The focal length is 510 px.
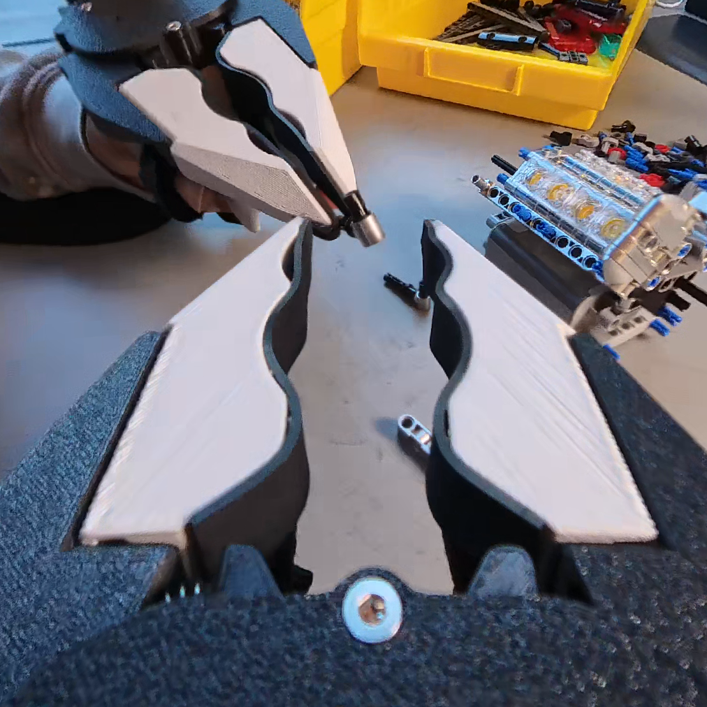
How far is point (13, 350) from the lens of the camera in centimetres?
26.4

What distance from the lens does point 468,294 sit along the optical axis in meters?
0.105

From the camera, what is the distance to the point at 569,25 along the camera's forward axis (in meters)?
0.487

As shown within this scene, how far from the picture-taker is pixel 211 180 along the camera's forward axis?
0.570 ft

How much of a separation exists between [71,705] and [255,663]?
1.6 cm

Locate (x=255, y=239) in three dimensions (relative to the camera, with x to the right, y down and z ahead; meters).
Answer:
(-0.060, -0.072, 0.311)

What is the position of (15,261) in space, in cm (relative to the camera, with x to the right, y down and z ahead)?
(-20.1, -5.7, 30.8)

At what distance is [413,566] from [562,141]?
12.39 inches

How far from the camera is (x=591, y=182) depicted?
0.751ft

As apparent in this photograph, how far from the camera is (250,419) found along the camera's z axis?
8.1cm

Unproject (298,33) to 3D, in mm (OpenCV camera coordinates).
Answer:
(-22, -129, 191)

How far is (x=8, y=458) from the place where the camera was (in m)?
0.228

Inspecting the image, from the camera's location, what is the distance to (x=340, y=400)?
23.5 cm

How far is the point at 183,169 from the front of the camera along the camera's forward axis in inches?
7.00
